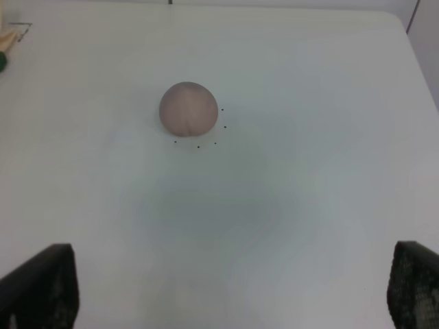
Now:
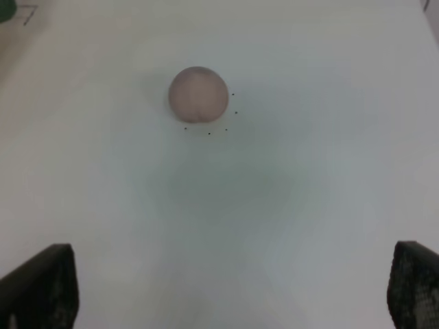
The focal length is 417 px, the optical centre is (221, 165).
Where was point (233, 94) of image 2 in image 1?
[223, 109]
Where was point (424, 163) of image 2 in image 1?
[407, 177]
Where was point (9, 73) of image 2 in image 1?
[2, 87]
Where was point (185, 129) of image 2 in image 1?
[175, 142]
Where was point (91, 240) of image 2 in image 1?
[79, 250]
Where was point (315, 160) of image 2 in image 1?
[302, 173]
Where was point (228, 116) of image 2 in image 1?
[217, 131]
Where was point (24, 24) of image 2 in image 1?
[18, 40]
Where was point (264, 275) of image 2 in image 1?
[251, 285]
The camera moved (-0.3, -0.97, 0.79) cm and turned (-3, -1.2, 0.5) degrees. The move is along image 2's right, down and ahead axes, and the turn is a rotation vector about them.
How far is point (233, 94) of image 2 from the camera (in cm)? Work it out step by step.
Match in image 1: (223, 109)
Lens distortion: small
With the camera's turn undone = (223, 109) rotated by (3, 1.2, -0.5) degrees = (231, 87)
Shift in y = 87 − 94 = -7 px, too small to triangulate
Depth ≈ 51.9 cm
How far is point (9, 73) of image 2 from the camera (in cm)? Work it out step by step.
Match in image 1: (2, 87)
Lens distortion: small
With the camera's turn undone = (2, 87) rotated by (3, 1.2, -0.5) degrees = (10, 67)
Shift in y = 67 − 73 = -6 px, too small to triangulate
Depth ≈ 54.9 cm
